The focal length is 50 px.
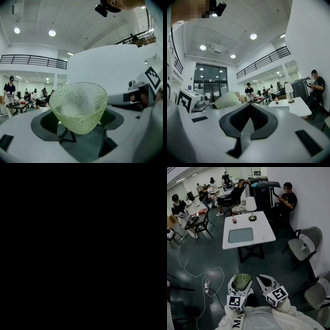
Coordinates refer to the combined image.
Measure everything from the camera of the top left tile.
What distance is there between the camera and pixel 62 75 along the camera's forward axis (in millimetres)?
4207

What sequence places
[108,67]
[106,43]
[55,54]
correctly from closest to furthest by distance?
[108,67]
[55,54]
[106,43]

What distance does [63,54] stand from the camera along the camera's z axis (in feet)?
17.86

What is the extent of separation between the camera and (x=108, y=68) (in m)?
1.25

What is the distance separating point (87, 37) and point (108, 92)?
5583mm

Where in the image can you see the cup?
(79, 105)

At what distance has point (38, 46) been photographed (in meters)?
2.72

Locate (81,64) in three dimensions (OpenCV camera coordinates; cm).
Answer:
(1.3, -83.7, 228.2)

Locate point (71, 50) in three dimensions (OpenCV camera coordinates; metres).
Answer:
(-0.996, -3.161, 4.373)

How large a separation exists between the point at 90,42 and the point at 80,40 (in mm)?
1151

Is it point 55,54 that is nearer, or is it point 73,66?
point 73,66

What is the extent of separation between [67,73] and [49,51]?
2605 millimetres

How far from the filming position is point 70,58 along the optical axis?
343.9 cm

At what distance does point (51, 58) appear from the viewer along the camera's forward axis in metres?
3.21

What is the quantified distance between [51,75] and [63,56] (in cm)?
303.5

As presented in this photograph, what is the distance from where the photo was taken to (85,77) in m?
2.04

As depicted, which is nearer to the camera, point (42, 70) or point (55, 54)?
point (42, 70)

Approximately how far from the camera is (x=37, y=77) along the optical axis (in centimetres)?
357.8
